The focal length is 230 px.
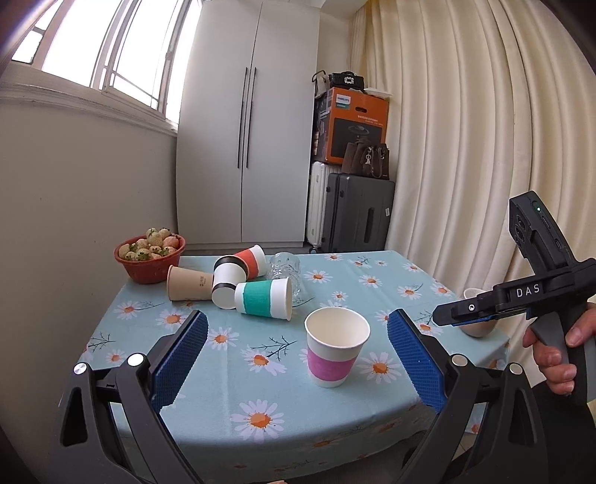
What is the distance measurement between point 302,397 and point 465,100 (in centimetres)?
125.2

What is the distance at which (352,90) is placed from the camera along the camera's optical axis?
124.2cm

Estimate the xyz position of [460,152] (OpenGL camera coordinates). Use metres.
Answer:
(0.758, 0.453, -0.815)

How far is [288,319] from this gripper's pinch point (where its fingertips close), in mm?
262

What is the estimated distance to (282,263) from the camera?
1.500 ft

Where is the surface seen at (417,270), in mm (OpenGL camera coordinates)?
(350, -63, -620)

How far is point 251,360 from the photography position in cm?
29.8

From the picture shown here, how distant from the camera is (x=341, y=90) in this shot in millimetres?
1232

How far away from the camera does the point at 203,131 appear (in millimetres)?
1389

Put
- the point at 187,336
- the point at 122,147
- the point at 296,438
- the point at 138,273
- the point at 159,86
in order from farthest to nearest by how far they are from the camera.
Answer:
the point at 159,86 > the point at 122,147 > the point at 138,273 > the point at 296,438 > the point at 187,336

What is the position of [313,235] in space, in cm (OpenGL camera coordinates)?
(10.6, 10.8, -178.5)

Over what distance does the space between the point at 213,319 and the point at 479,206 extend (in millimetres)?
1074

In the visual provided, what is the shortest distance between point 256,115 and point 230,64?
483mm

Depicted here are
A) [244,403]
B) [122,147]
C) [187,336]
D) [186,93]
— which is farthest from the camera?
[186,93]

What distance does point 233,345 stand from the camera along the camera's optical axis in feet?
1.06

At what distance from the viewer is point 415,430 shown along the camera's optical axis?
1.037ft

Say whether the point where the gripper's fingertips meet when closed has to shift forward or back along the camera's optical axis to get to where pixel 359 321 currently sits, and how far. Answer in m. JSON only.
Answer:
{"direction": "forward", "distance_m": 0.138}

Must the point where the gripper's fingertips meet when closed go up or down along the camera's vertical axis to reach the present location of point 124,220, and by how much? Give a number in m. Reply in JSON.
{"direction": "up", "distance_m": 0.163}

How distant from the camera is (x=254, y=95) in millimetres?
1373

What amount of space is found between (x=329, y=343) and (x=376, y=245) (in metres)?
1.26

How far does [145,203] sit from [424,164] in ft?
5.05

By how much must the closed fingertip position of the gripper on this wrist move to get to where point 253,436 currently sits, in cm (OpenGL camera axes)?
(-5.0, -16.8, -5.5)

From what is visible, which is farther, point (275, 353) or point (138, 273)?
point (138, 273)

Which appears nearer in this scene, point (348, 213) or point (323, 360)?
point (323, 360)

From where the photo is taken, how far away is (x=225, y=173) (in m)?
1.55

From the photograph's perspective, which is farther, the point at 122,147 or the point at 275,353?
the point at 122,147

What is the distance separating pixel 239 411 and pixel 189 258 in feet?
1.53
